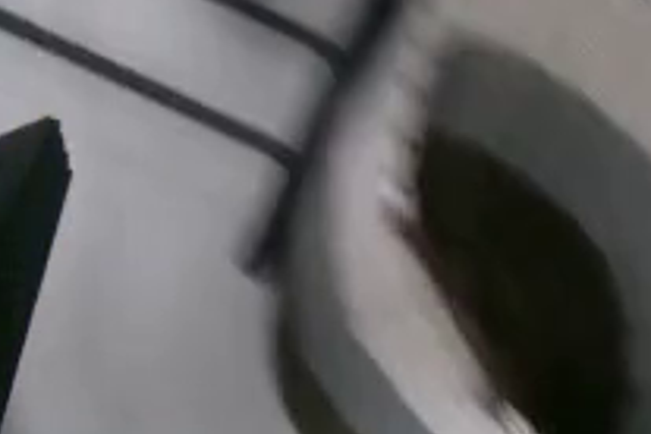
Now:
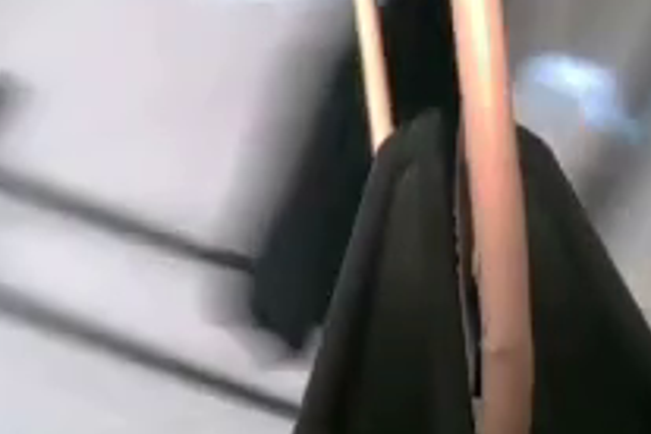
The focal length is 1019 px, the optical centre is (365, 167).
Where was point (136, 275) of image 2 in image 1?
out of view
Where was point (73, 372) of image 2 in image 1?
out of view
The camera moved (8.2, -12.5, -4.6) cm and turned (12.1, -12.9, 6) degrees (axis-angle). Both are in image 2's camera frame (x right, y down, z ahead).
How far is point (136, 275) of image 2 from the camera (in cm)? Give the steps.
Same point in image 1: out of view, so can't triangulate
Estimated depth ≈ 120.4 cm
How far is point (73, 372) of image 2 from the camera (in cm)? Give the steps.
Same point in image 1: out of view, so can't triangulate
Estimated depth ≈ 113.4 cm
